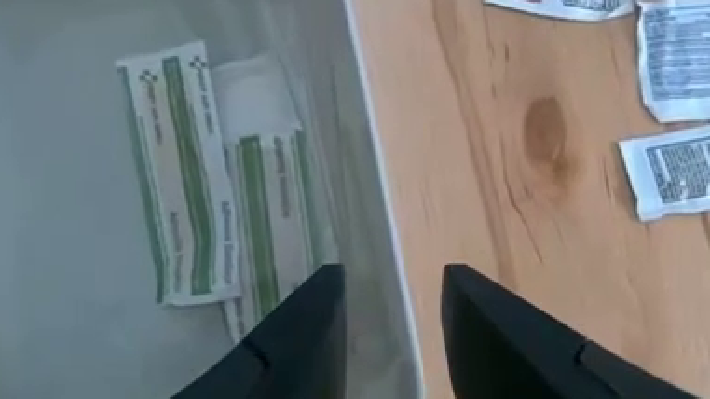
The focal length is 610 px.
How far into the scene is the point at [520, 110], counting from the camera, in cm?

23.1 cm.

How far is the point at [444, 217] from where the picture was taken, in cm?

22.4 cm.

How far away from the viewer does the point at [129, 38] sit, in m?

0.218 m.

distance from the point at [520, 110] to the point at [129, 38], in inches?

5.9 in.

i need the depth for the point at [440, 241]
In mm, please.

223 mm.

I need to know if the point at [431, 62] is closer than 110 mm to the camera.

Nope.

